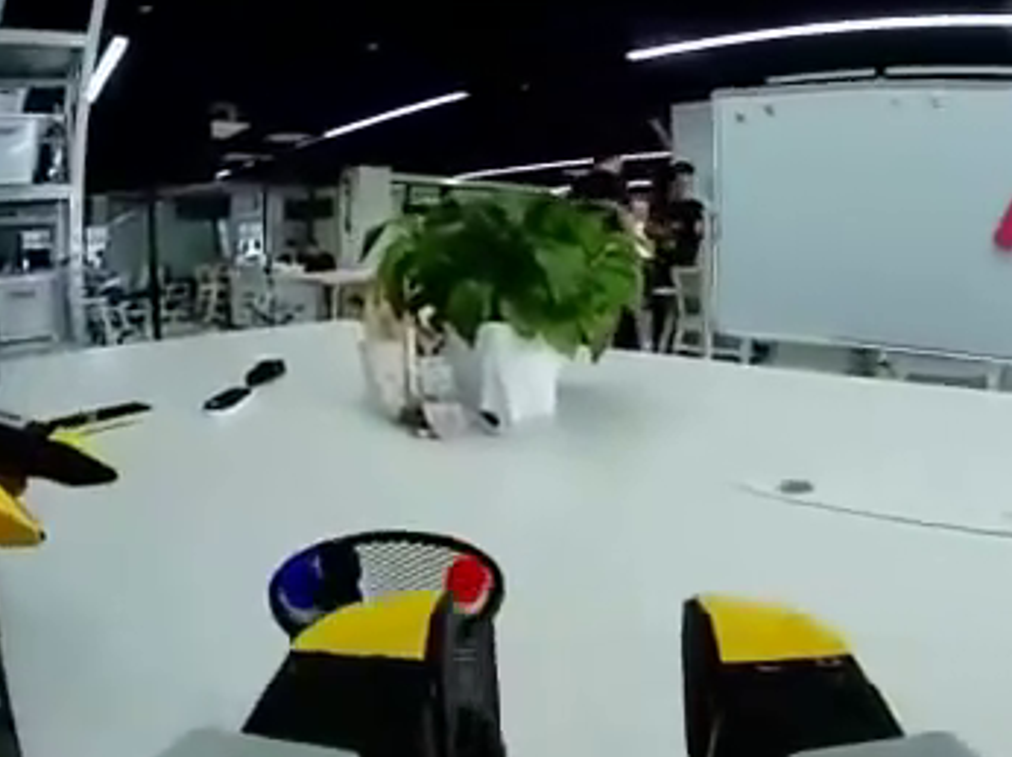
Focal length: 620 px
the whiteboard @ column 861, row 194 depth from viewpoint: 122.0 cm
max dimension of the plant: 35.3 cm
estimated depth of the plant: 70.9 cm
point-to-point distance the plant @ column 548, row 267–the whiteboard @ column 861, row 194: 89.1 cm
